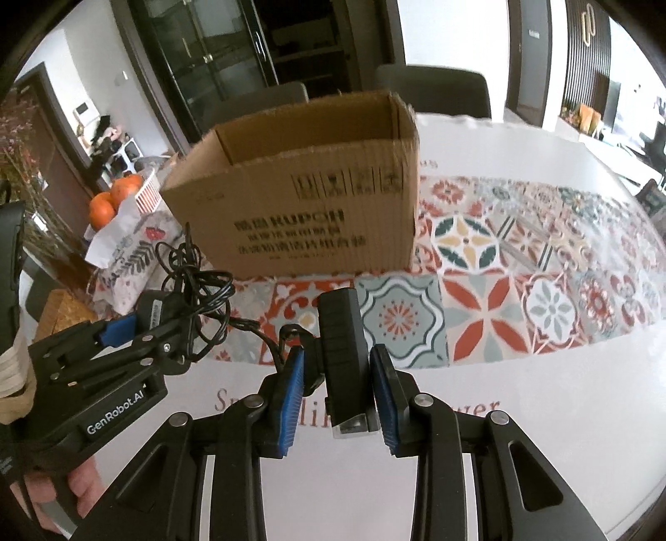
1. Seen from the camera, which is farther off, the surface at (174, 98) or the surface at (415, 165)?
The surface at (174, 98) is farther.
2. Seen from the camera, which is farther off, the surface at (401, 246) or the surface at (535, 168)?
The surface at (535, 168) is farther.
3. Seen from the camera, which is farther off, the surface at (491, 242) or the surface at (148, 179)?
The surface at (148, 179) is farther.
